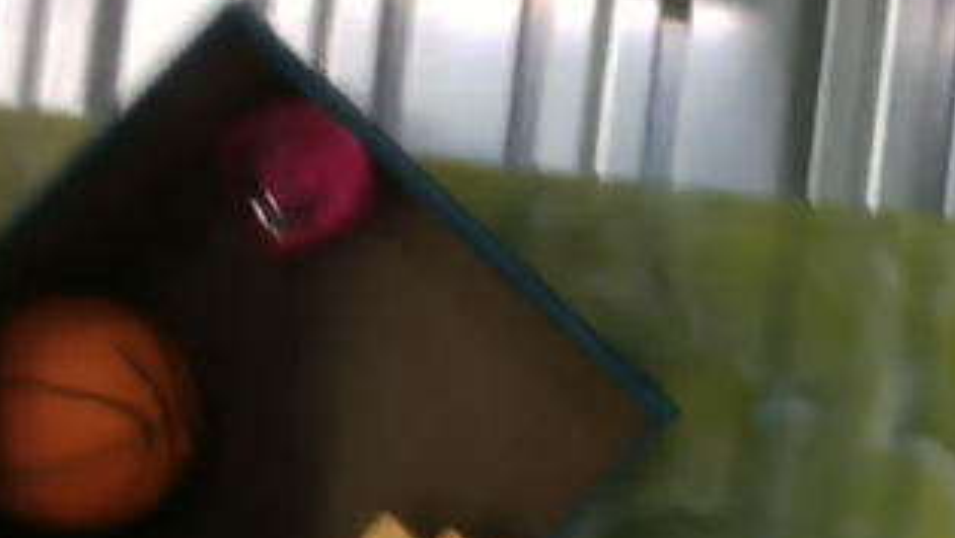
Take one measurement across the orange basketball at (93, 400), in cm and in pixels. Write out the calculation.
Physical span: about 5.7 cm
Edges: (83, 531), (101, 301)
Span in the image = sqrt((101 - 83)^2 + (531 - 301)^2) = 231 px
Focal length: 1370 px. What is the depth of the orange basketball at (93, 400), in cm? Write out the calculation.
Depth = focal length * physical span / span in the image = 1370 * 5.7 / 231 = 33.8 cm
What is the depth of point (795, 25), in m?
0.396
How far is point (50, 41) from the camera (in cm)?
39.2
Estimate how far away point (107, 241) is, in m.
0.361
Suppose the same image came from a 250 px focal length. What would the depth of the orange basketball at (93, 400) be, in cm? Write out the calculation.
Depth = focal length * physical span / span in the image = 250 * 5.7 / 231 = 6.2 cm
